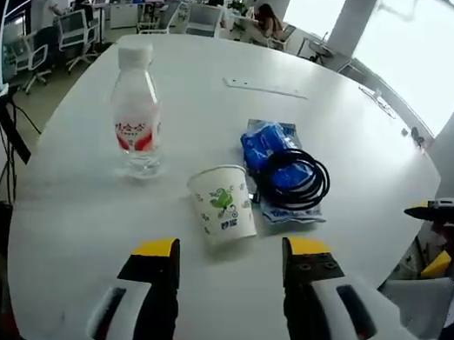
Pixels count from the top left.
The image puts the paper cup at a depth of 191 millimetres.
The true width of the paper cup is 59 millimetres.
